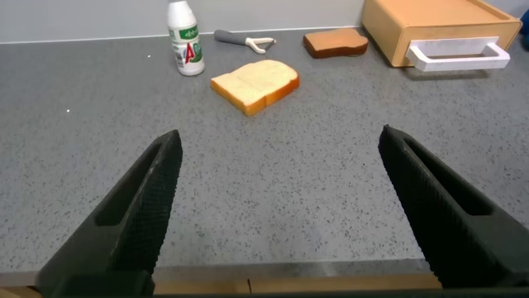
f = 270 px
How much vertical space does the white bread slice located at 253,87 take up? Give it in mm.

20 millimetres.

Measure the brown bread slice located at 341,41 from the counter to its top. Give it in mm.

23 millimetres.

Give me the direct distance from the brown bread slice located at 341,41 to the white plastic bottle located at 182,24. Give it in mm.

308 millimetres.

